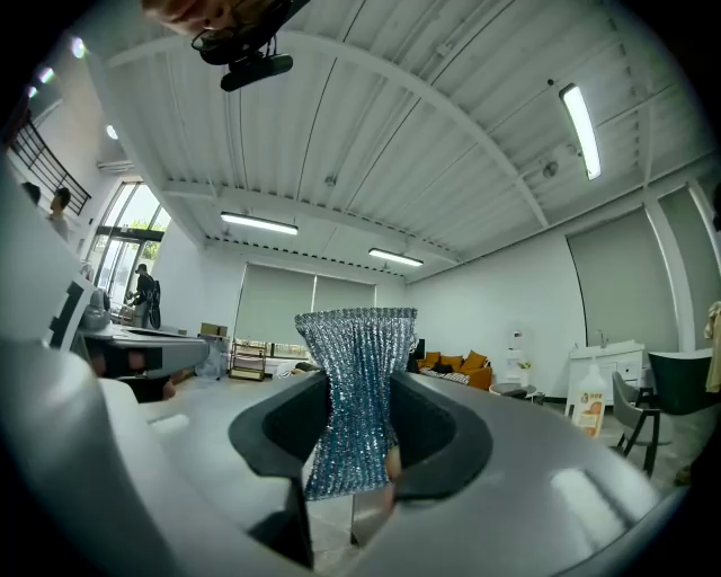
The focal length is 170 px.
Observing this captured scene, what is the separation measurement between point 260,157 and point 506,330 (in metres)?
4.213

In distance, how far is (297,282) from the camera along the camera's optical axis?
3.868m

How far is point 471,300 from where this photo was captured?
3043mm

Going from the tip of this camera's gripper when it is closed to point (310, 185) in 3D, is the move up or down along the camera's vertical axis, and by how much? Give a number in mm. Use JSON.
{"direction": "up", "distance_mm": 1318}

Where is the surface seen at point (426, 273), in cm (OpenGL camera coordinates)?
(166.7, 40.5, -414.7)

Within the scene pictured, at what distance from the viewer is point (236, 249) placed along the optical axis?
3.155 metres

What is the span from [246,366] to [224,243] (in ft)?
8.592

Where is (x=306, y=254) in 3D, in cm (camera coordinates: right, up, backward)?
(-122.3, 79.7, -371.3)

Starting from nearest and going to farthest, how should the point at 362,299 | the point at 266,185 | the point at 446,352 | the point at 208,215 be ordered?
1. the point at 266,185
2. the point at 208,215
3. the point at 446,352
4. the point at 362,299

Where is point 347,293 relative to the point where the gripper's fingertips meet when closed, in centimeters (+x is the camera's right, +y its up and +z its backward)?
(-33.8, -6.1, -426.3)

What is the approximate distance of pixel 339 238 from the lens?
303.2 cm

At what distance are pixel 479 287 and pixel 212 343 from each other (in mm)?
5158

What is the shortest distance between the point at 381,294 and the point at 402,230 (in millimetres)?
2227

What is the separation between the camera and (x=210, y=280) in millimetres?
2964

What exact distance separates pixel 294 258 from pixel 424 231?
277.9cm

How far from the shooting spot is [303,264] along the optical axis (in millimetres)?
3866

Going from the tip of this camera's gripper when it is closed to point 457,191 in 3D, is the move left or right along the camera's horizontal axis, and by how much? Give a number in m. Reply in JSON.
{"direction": "right", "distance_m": 1.189}

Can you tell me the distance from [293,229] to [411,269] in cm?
320.8

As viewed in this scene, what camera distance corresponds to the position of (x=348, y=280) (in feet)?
14.435

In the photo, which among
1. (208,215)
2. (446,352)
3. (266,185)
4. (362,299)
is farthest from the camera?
(362,299)

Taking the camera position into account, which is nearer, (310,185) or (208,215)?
(310,185)

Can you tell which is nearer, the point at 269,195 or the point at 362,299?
the point at 269,195

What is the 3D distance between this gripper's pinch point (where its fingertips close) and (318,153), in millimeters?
1973

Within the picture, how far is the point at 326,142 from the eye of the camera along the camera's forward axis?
1300mm

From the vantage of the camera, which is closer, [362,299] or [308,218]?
[308,218]

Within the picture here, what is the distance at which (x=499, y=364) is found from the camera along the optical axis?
90.78 inches

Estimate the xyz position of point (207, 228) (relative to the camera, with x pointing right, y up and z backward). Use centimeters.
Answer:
(-296.7, 118.5, -252.7)
